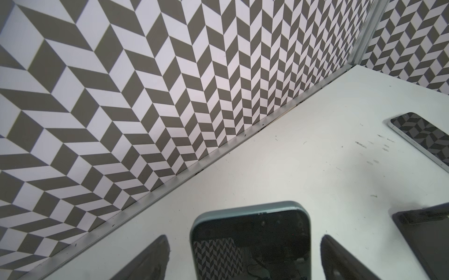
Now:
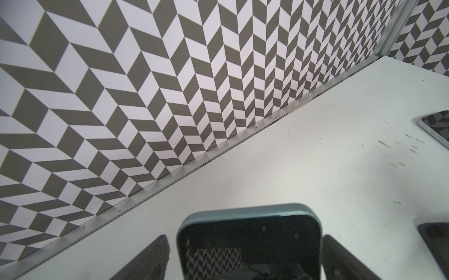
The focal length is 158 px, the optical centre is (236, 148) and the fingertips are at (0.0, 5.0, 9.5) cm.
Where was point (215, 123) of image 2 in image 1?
[206, 133]
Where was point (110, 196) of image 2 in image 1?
[103, 211]
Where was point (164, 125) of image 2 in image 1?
[157, 137]
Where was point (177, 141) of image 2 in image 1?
[170, 152]
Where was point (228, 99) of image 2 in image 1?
[218, 110]
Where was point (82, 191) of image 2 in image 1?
[75, 208]
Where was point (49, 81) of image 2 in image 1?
[46, 102]
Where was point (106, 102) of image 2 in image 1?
[101, 118]
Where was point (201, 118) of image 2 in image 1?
[192, 128]
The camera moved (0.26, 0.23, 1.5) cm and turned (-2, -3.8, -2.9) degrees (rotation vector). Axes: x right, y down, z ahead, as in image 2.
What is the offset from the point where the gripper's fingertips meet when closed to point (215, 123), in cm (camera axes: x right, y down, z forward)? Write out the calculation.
Same point in image 1: (206, 133)
Lens distortion: small
With the camera's turn undone = (206, 133) rotated by (2, 3.8, 2.9) degrees = (218, 126)
Parallax in x = 218 - 215 = 3 px, too small to triangulate
Depth: about 28.7 cm
Right of the camera: about -3.9 cm
Down from the camera: about -4.2 cm
Offset = (right, down, depth) - fingertips = (-3.9, -4.2, 28.7) - (0.0, 5.0, 9.5) = (-3.9, -9.2, 19.2) cm
Would the fingertips close on that exact spot? no
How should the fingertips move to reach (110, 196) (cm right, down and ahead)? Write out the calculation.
Same point in image 1: (103, 211)
Lens distortion: small
With the camera's turn undone = (103, 211) rotated by (2, 3.8, 2.9) degrees = (119, 196)
Parallax in x = 119 - 110 = 9 px, too small to triangulate
Depth: about 25.0 cm
Right of the camera: about -20.2 cm
Down from the camera: about 7.2 cm
Offset = (right, down, depth) - fingertips = (-20.2, 7.2, 25.0) - (0.0, 5.0, 9.5) = (-20.2, 2.2, 15.5) cm
Would the fingertips close on that exact spot? no
